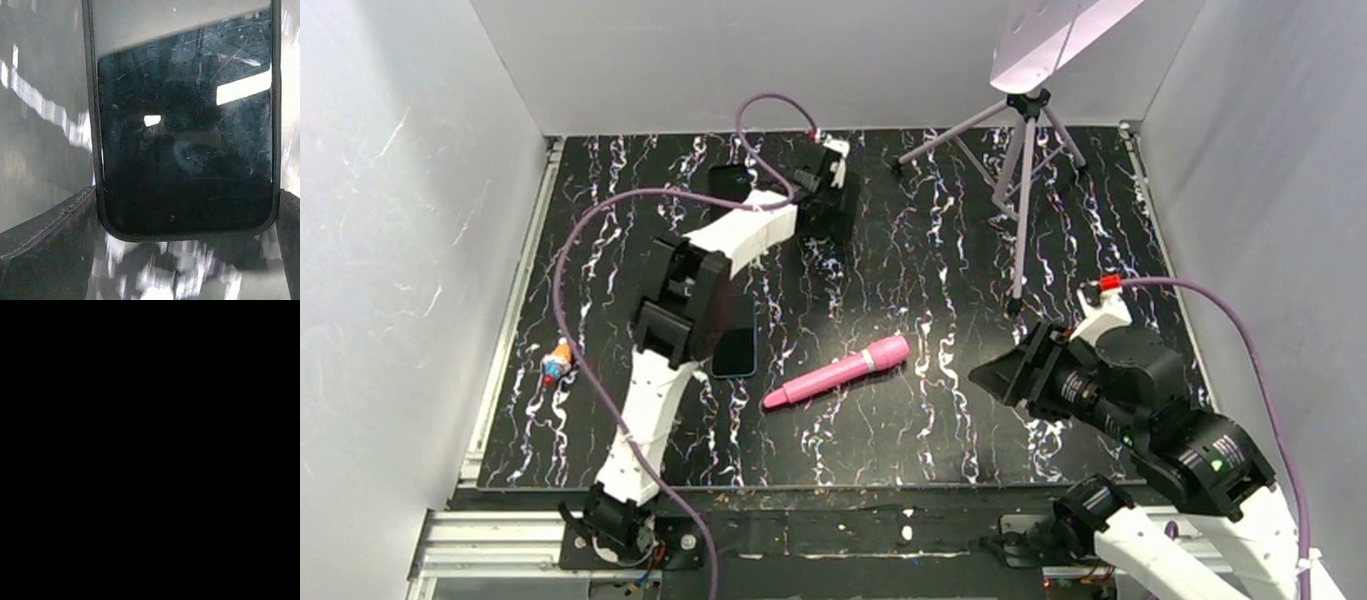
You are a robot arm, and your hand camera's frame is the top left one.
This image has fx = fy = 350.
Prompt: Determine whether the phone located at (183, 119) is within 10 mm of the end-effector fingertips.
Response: no

